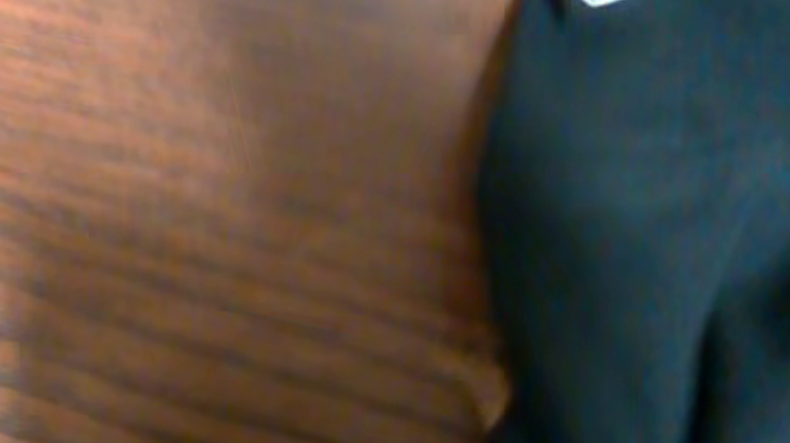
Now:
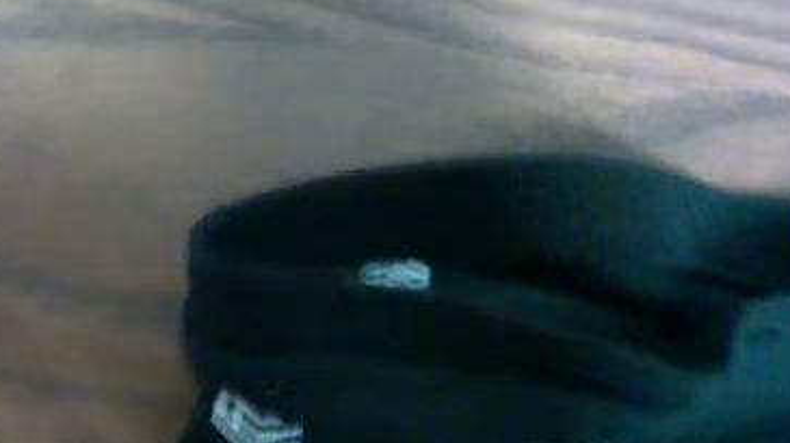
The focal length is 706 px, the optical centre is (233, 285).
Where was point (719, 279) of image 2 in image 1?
out of view
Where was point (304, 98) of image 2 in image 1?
out of view
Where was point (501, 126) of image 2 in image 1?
out of view
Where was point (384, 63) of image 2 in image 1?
out of view
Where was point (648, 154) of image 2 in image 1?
out of view
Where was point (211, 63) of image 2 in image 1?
out of view
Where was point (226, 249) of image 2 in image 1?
out of view
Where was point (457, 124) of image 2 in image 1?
out of view
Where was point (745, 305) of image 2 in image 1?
out of view
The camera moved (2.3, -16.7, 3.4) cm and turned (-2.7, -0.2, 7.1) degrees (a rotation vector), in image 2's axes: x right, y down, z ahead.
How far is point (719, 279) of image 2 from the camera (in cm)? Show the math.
In image 1: out of view, so can't triangulate
Depth by eye ≈ 14.6 cm
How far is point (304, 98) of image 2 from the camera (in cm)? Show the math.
In image 1: out of view, so can't triangulate
Depth by eye ≈ 16.2 cm
